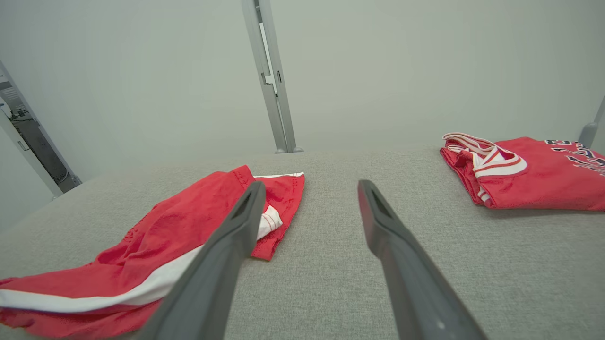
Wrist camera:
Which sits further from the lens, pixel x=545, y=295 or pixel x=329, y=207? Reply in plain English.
I'd go with pixel x=329, y=207.
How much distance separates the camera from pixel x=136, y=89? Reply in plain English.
0.804 m or so.
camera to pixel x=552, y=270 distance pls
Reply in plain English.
Approximately 0.189 m.
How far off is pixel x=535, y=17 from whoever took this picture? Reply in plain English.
Pixel x=535, y=17 sits about 0.561 m away.
